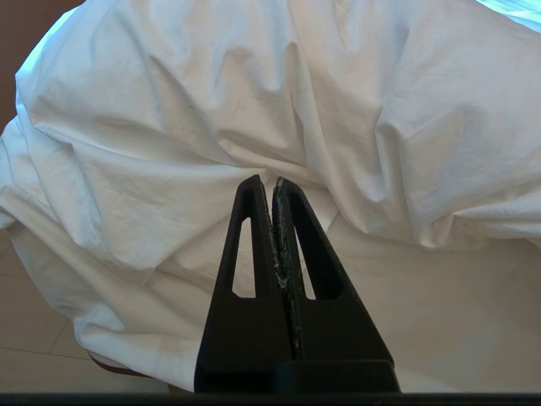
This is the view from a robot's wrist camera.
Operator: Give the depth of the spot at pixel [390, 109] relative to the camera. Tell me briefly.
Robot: In this image, the depth of the spot at pixel [390, 109] is roughly 26.5 centimeters.
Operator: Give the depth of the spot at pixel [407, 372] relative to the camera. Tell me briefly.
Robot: In this image, the depth of the spot at pixel [407, 372] is roughly 43.9 centimeters.
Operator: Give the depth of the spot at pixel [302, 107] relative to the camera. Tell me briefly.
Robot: In this image, the depth of the spot at pixel [302, 107] is roughly 28.5 centimeters.
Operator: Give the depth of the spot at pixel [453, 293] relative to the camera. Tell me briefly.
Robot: In this image, the depth of the spot at pixel [453, 293] is roughly 36.8 centimeters.
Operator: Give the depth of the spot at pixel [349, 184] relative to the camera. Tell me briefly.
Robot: In this image, the depth of the spot at pixel [349, 184] is roughly 30.1 centimeters.
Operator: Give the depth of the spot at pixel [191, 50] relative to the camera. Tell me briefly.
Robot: In this image, the depth of the spot at pixel [191, 50] is roughly 29.0 centimeters.
